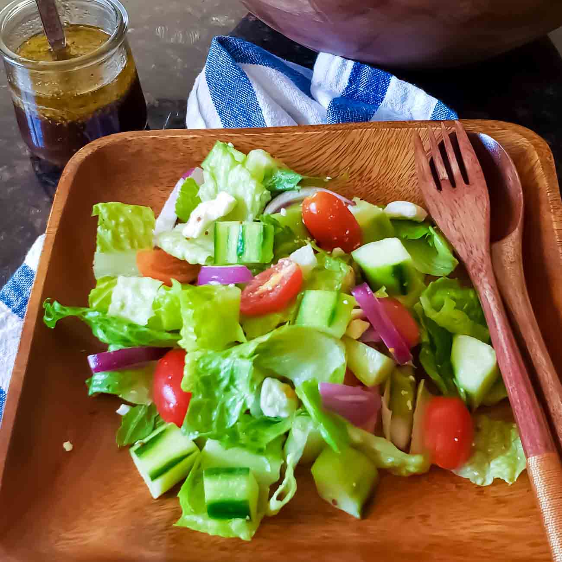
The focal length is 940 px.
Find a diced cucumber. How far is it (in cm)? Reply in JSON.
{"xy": [402, 406], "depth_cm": 41.4}
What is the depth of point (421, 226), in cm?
47.2
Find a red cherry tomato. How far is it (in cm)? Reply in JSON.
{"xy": [170, 387], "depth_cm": 41.2}
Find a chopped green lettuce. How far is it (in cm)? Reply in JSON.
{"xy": [110, 326], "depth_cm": 42.4}
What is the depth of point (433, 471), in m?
0.400
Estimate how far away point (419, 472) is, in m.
0.396
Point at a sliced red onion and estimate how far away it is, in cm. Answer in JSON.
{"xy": [298, 197], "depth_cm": 48.0}
